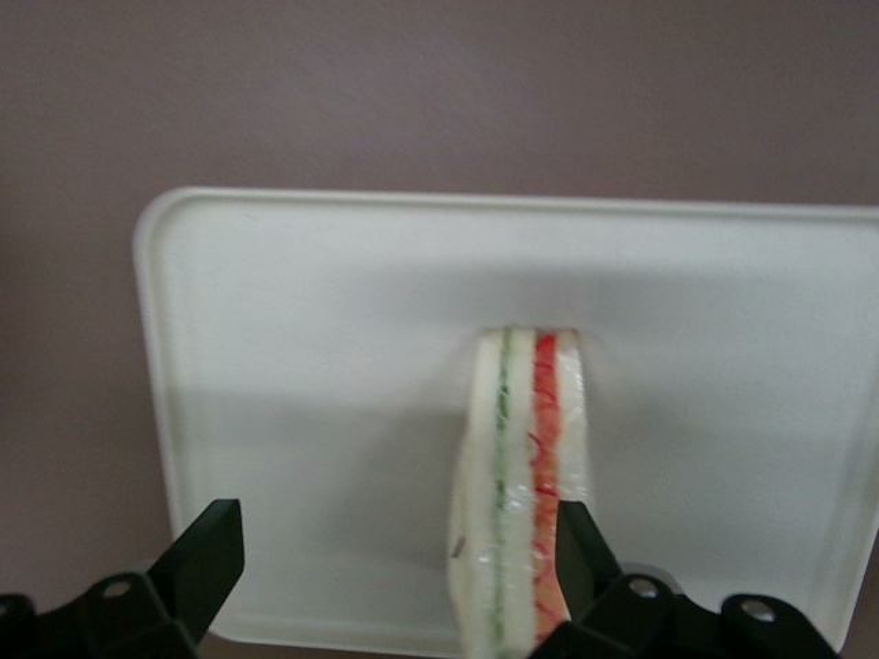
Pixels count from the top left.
What is the forward (approach-axis) distance from the jaw tips to the sandwich at (518, 496) (mm)? Digits only. 54
is it lined up with the sandwich at (518, 496) within 30 millimeters or not
Return a boolean. false
